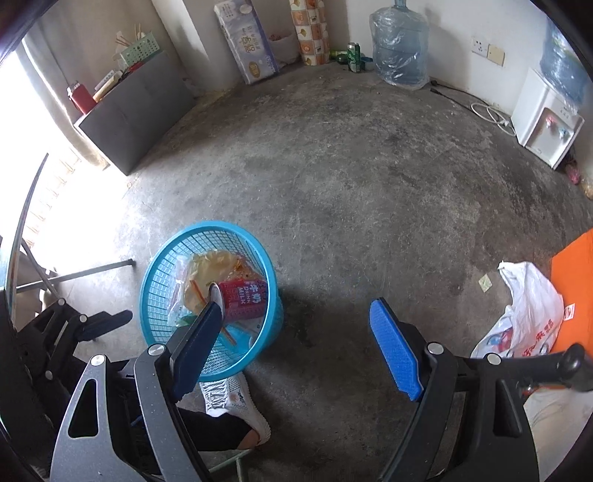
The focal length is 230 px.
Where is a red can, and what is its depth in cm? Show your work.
Pixel: (239, 298)
Edges: (237, 279), (242, 319)
Size in the image = sqrt((242 - 237)**2 + (319 - 279)**2) = 40 px
True size ~ 5.7 cm
Depth = focal length * true size / size in the image = 230 * 5.7 / 40 = 32.8 cm
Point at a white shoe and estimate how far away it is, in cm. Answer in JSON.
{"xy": [227, 395], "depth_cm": 35.9}
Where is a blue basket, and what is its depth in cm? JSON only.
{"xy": [151, 322], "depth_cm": 30.7}
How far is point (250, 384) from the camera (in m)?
0.413
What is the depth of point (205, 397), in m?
0.363
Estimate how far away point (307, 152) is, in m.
0.643
